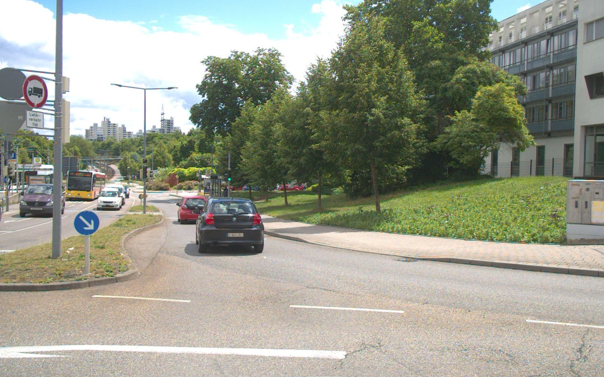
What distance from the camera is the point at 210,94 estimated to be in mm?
64060

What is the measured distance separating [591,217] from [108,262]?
11.9m

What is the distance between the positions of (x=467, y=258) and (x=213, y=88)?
56.0 metres

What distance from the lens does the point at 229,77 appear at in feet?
215

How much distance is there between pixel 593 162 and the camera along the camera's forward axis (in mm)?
35231

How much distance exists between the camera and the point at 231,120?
67.8 m

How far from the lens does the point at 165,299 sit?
25.1 ft

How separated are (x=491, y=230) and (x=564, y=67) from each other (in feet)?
128

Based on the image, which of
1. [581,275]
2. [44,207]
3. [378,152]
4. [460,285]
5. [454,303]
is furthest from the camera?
[44,207]

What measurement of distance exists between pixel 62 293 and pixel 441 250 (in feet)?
29.6

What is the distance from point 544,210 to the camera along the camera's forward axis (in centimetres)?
1703

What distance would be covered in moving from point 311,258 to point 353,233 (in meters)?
7.03

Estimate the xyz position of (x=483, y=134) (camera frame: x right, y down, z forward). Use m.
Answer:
(11.48, -3.28, 32.59)

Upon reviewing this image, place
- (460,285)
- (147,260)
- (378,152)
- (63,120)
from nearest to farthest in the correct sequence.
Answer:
(460,285) < (63,120) < (147,260) < (378,152)

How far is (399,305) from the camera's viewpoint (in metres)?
7.18

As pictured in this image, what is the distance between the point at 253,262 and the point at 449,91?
2774 cm

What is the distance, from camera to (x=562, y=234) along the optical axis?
1342 centimetres

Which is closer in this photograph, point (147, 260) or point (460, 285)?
point (460, 285)

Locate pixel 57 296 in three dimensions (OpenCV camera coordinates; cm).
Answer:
(-387, 162, 822)

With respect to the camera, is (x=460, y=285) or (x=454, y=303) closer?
(x=454, y=303)

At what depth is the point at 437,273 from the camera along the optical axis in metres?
10.1

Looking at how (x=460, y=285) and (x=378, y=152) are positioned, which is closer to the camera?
(x=460, y=285)

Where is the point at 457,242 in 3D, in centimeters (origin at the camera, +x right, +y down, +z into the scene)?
(442, 146, 1466)
